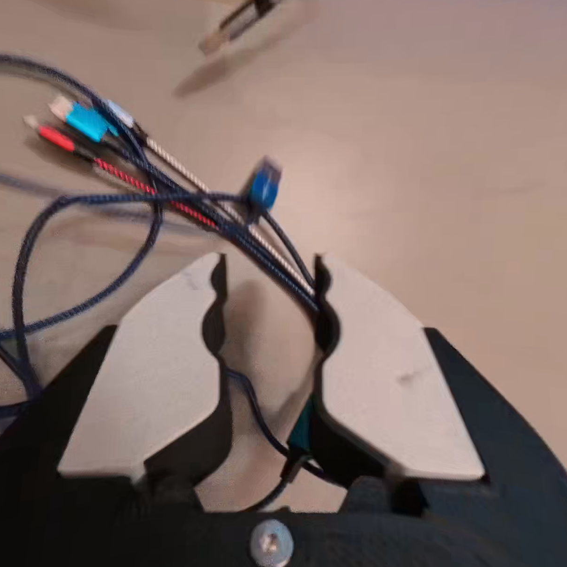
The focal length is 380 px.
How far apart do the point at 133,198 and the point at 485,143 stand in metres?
0.202

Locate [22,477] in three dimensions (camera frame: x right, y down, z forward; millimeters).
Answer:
(-42, 31, 60)

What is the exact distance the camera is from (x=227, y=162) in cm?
18.6

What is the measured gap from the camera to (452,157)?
0.727 feet

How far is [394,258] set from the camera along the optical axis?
21.2 cm

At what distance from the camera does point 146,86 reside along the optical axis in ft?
0.578

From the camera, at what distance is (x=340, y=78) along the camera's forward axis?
7.99 inches

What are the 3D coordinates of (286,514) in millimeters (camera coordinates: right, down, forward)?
(0, 33, 53)

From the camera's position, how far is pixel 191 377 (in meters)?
0.079

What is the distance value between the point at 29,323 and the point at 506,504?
0.179 m

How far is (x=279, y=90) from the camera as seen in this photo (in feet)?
0.636

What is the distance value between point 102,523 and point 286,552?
0.089 ft

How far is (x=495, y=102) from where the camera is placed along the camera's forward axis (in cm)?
23.0

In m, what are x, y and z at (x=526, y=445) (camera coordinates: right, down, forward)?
(0.043, 0.029, 0.068)

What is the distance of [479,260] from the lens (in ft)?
0.744

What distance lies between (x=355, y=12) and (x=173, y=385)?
221mm
